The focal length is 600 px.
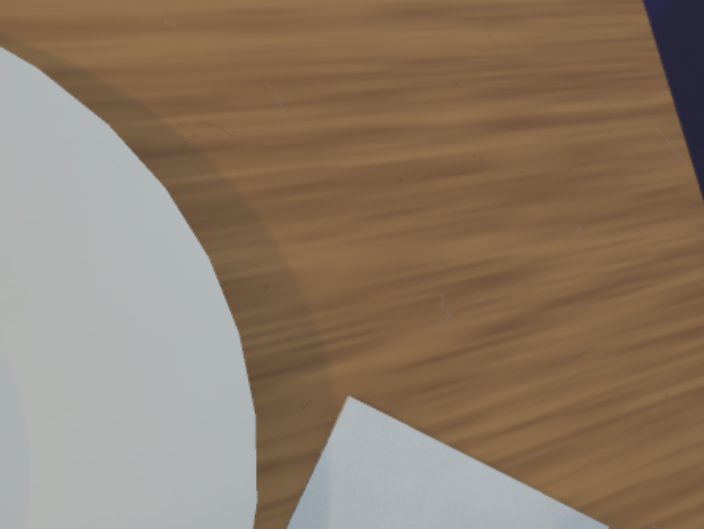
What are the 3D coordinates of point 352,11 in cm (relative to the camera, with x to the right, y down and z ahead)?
(0.1, -9.0, 21.6)

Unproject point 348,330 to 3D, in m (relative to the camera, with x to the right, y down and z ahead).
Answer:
(0.000, 0.021, 0.193)

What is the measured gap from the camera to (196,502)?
0.530 feet

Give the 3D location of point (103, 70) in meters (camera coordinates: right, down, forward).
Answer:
(-0.074, -0.058, 0.190)

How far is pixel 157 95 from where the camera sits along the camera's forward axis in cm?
19.2

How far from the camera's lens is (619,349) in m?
0.218

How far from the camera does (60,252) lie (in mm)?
167

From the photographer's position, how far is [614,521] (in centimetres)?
20.4

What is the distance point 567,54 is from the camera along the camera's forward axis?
238mm

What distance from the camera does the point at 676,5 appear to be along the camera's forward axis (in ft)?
1.438

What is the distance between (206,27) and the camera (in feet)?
0.659

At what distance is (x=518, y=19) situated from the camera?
0.770 ft
